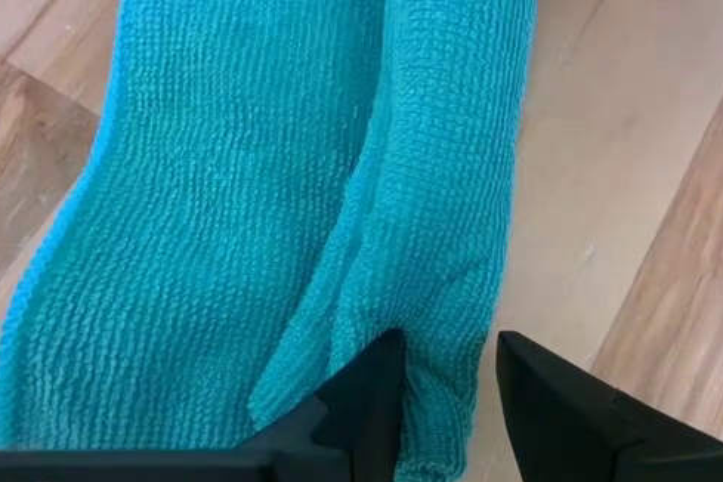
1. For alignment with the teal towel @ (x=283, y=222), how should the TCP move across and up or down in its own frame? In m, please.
0.037 m to the left, 0.028 m up
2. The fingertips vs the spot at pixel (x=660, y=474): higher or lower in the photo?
higher
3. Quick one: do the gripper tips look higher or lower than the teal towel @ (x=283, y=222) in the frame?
lower
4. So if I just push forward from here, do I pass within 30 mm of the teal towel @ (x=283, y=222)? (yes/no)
no
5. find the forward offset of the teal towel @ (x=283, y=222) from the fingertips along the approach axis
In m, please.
roughly 0.010 m
